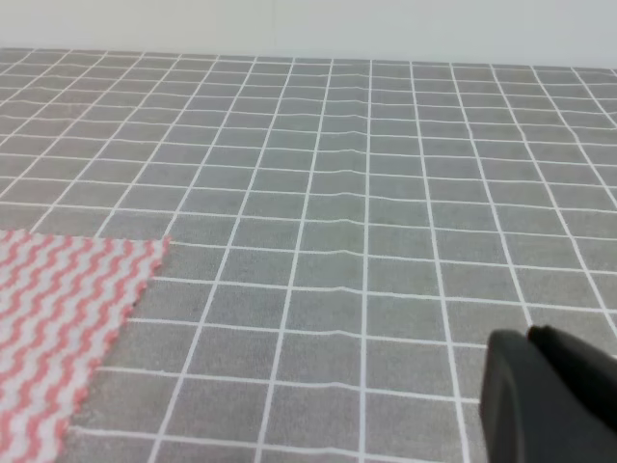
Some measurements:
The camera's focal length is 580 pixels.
Prompt: Between the grey tablecloth @ (366, 193) and the towel @ (57, 317), how far is it? Roughly is fine. Spell it out.
Response: Twenty-four centimetres.

Prompt: what's the real distance the surface at (545, 150) to the surface at (214, 305)
Roughly is fine. Spell it out.
Response: Thirty-four centimetres.

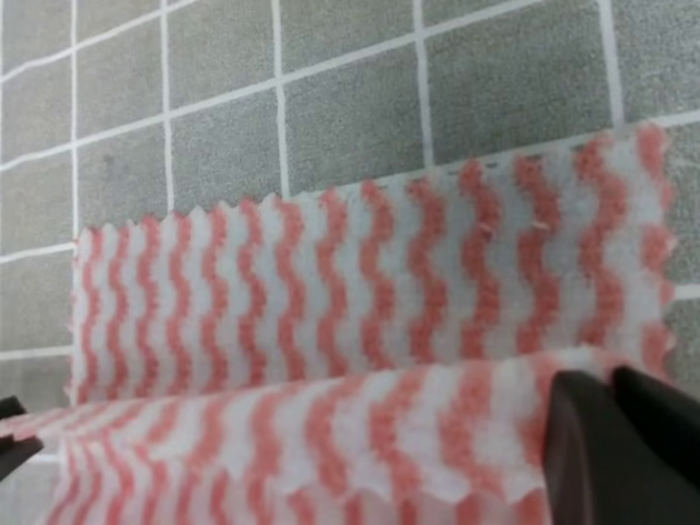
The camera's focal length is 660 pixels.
Prompt: Between the towel @ (361, 284) and the surface at (518, 252), how far is it? Roughly is fine. Spell it out.
Response: Four centimetres.

Prompt: what's the real distance the surface at (529, 220) to the surface at (347, 335)
Roughly is fine. Spell it out.
Response: Six centimetres.

